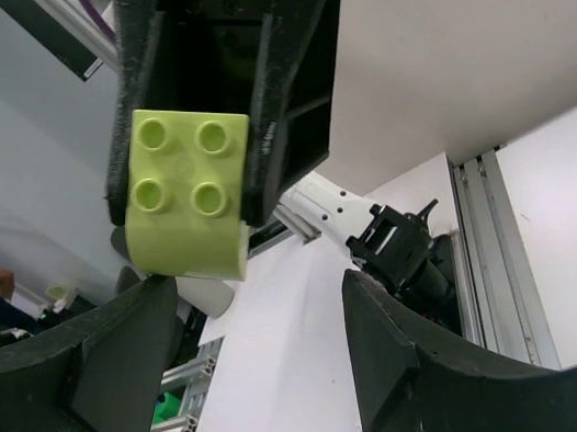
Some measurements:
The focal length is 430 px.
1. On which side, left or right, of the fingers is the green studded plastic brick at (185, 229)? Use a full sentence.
With respect to the fingers, the green studded plastic brick at (185, 229) is located on the left.
